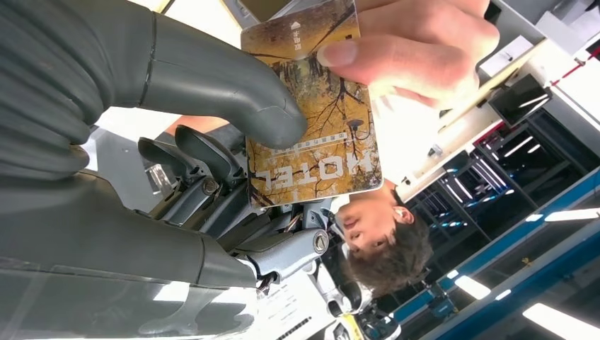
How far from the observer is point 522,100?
7.716ft

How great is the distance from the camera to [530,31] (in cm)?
214.7

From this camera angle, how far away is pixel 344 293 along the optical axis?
1.654m

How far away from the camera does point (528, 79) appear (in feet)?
7.614

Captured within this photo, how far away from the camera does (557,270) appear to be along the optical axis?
3.035 metres

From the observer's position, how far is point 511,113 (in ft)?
7.856

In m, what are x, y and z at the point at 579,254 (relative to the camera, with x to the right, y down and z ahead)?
(2.781, 0.801, 2.991)

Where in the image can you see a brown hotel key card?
[318,120]

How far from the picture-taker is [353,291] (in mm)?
1681

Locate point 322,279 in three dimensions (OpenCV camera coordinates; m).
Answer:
(0.126, 0.579, 1.669)

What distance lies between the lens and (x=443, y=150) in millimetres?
2581
